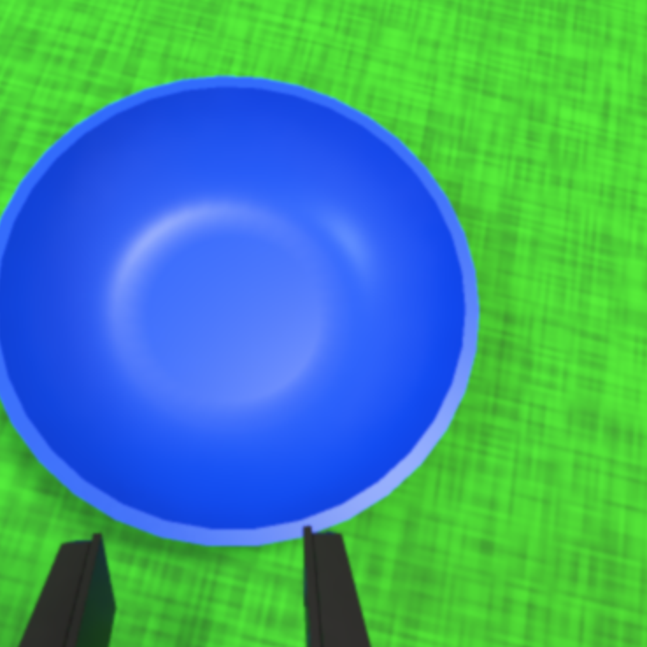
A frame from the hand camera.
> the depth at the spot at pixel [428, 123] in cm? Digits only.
21.3
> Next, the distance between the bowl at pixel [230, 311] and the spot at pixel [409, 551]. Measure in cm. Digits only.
7.0
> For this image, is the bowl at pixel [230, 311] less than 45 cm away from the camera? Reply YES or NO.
YES
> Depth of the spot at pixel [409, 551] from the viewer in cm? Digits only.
17.8
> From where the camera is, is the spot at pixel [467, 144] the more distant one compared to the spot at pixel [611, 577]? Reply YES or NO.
YES
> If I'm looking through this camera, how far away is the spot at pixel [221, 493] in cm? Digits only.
16.2
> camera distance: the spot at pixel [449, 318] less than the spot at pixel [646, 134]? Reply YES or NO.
YES
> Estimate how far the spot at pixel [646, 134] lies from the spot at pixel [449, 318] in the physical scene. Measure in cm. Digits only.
9.9
